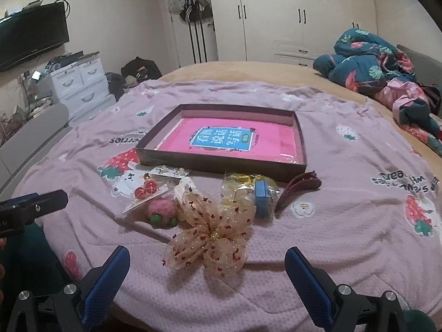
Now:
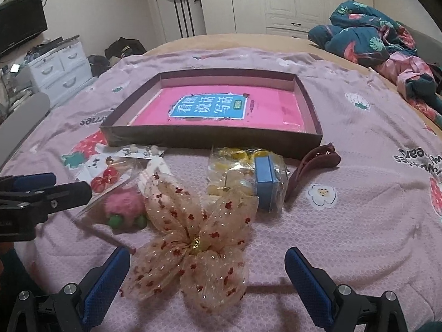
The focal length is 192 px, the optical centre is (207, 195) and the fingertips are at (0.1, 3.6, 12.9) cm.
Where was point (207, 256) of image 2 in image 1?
[221, 241]
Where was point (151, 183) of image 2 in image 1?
[185, 194]
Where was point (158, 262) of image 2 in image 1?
[190, 244]
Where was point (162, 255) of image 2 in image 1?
[193, 239]
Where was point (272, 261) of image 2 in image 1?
[264, 250]
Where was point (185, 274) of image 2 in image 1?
[207, 252]
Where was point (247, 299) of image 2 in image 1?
[247, 273]
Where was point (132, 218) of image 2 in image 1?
[168, 218]
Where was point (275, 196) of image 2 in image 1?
[268, 208]
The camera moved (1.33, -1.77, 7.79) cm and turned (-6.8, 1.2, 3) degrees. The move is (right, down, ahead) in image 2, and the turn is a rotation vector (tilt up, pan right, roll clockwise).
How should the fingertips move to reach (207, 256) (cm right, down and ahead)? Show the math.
Same point in image 1: (221, 241)
Lens distortion: small
With the camera's turn undone = (221, 241) rotated by (6.8, -1.2, -3) degrees = (218, 217)
Parallax in y = 217 - 256 = -39 px
Pixels from centre = 217 - 195 = 22 px
Depth = (focal length · move down - pixels from centre · move ahead) / parallax = (192 · (-1.77) - 22 · 7.79) / (-39) = (-339.84 - 171.38) / (-39) = -511.22 / (-39) = 13.1 cm
Right of the camera = (x - centre x) · depth / focal length = (207 - 207) · 13.1 / 192 = 0.0 cm
Down from the camera = (y - centre y) · depth / focal length = (256 - 195) · 13.1 / 192 = 4.2 cm
From the fingertips = (right, down, depth) - fingertips = (0.0, 4.2, 13.1) - (0.1, 3.6, 12.9) = (-0.1, 0.6, 0.2) cm
Between the fingers? yes
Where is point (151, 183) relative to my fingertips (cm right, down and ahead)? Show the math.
Same point in image 1: (185, 194)
Lens distortion: small
With the camera's turn undone = (185, 194) rotated by (6.8, -1.2, -3) degrees = (180, 172)
Parallax in x = 180 - 151 = 29 px
Pixels from centre = 180 - 207 = -27 px
Depth = (focal length · move right - pixels from centre · move ahead) / parallax = (192 · 1.33 - (-27) · 7.79) / 29 = (255.36 - (-210.33)) / 29 = 465.69 / 29 = 16.1 cm
Right of the camera = (x - centre x) · depth / focal length = (151 - 207) · 16.1 / 192 = -4.7 cm
Down from the camera = (y - centre y) · depth / focal length = (183 - 195) · 16.1 / 192 = -1.0 cm
From the fingertips = (right, down, depth) - fingertips = (-4.7, -1.0, 16.1) - (0.1, 3.6, 12.9) = (-4.8, -4.6, 3.2) cm
Between the fingers? no
